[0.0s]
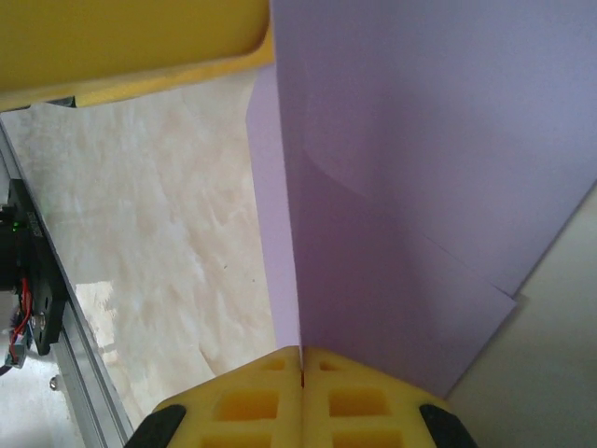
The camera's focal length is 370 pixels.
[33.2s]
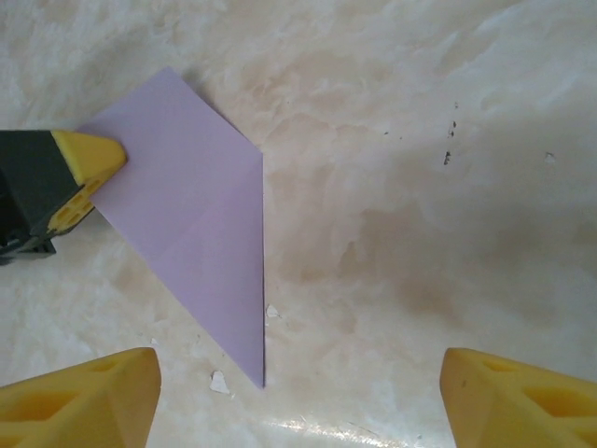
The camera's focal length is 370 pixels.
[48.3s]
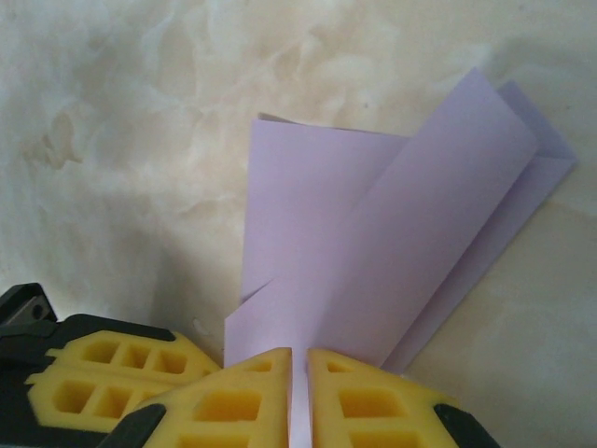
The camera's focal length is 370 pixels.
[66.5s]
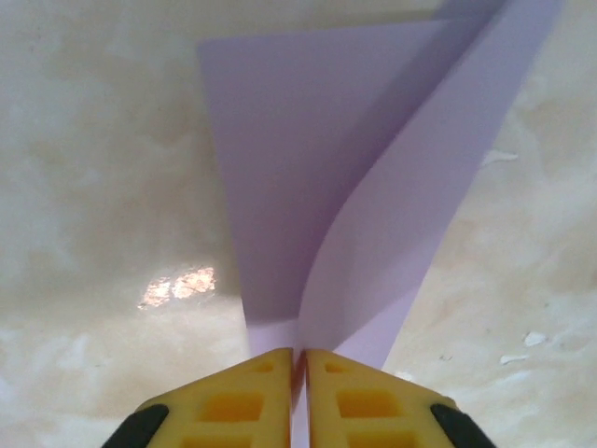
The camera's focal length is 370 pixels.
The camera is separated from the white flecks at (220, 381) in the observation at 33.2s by 22 centimetres.
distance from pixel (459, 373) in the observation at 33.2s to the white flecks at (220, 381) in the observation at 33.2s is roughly 17 centimetres
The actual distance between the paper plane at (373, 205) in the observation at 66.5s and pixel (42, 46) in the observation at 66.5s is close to 9 centimetres.
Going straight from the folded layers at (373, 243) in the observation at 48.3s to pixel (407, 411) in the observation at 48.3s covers 4 centimetres.
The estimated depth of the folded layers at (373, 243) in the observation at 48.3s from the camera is 9 centimetres.
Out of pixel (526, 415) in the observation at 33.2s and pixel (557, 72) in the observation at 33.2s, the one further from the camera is pixel (557, 72) in the observation at 33.2s.
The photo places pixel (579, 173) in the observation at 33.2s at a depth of 14 centimetres.
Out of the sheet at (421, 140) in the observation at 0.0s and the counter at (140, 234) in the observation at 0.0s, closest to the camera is the sheet.
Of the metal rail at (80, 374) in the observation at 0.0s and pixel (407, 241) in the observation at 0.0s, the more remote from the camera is the metal rail at (80, 374) in the observation at 0.0s.
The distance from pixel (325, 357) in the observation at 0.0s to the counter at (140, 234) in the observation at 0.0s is 14 centimetres.
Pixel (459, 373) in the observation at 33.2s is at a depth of 8 centimetres.
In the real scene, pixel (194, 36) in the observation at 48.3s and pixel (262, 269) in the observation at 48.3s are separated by 8 centimetres, point to point.
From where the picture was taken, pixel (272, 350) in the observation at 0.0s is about 12 centimetres away.
